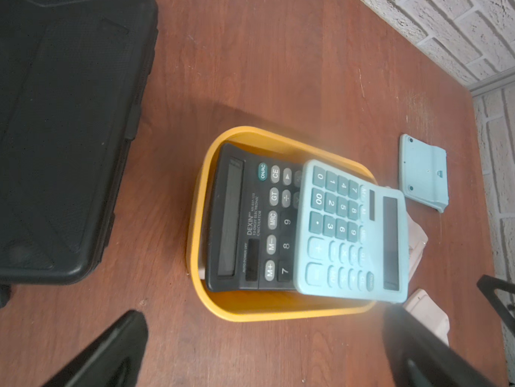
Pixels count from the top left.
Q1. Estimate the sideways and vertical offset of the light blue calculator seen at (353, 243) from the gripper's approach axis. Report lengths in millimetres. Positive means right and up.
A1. [89, -89]

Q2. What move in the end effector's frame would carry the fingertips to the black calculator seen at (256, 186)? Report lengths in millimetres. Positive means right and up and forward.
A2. [-10, -31, 147]

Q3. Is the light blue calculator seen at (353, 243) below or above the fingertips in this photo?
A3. above

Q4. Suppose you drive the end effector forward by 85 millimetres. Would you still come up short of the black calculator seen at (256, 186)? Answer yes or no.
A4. yes

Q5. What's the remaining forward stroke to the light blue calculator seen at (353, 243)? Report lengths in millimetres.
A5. 137

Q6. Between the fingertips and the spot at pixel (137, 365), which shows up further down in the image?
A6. the spot at pixel (137, 365)

